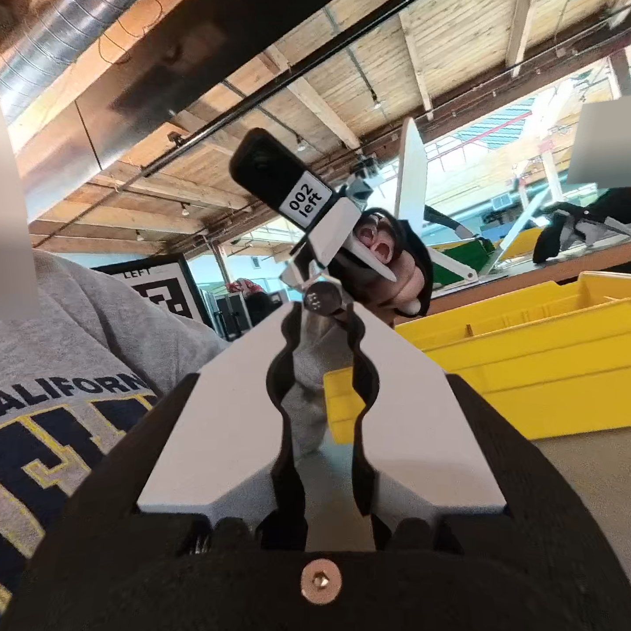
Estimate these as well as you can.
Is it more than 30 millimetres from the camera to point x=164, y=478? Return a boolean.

true

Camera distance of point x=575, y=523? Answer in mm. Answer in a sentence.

The depth is 57 millimetres.

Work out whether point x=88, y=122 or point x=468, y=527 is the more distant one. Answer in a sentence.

I'd go with point x=88, y=122.

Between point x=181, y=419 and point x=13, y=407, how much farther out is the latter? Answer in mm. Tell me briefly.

Estimated 158 millimetres.

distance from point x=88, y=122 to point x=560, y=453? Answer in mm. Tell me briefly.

Straight line: 3539 millimetres.

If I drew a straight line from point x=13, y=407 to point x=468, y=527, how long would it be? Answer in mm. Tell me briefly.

Looks like 294 millimetres.

